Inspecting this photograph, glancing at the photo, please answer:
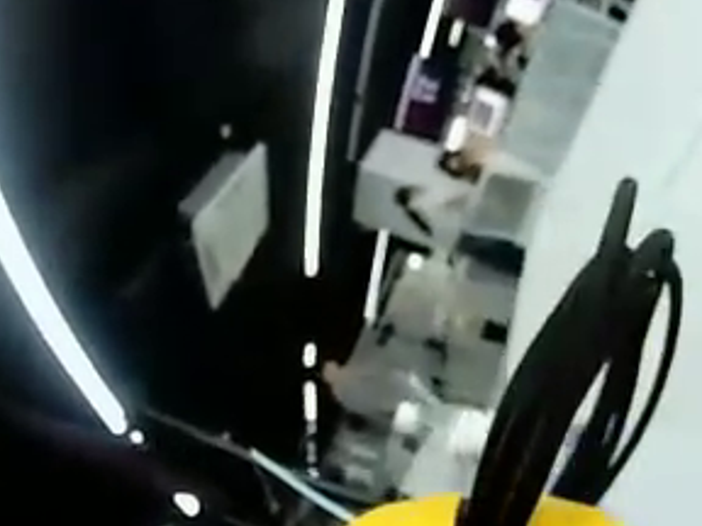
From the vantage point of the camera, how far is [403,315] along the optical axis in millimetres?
5030

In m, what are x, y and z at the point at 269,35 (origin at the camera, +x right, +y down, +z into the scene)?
(-0.647, -1.589, 3.402)

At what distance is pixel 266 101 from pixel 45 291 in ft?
7.417

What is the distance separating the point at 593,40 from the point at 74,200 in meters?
2.524

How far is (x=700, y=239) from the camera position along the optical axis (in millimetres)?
327

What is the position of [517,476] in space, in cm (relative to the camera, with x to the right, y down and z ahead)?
(2.8, 3.8, 8.2)

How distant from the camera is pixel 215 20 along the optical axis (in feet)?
9.315

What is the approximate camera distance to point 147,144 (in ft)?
9.305

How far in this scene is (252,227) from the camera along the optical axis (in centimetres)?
405.7

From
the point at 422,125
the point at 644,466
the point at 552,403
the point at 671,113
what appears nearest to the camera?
the point at 552,403

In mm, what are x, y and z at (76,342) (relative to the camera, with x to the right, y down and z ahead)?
(-1485, 405, 2449)

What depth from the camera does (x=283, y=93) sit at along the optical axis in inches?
154.60

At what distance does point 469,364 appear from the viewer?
4.906 m

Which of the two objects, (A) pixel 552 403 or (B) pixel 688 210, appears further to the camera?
(B) pixel 688 210

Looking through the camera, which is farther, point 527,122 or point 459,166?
point 459,166

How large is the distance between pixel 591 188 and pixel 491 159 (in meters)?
2.054

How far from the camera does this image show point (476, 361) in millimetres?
4863

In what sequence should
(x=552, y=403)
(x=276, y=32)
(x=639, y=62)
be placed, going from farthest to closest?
(x=276, y=32), (x=639, y=62), (x=552, y=403)

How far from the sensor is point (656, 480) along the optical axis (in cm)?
27.7

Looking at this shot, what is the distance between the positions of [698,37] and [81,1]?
7.955ft

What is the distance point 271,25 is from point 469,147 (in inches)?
67.18

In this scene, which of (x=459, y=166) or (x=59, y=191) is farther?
(x=459, y=166)

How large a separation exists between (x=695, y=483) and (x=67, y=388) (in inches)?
130.03
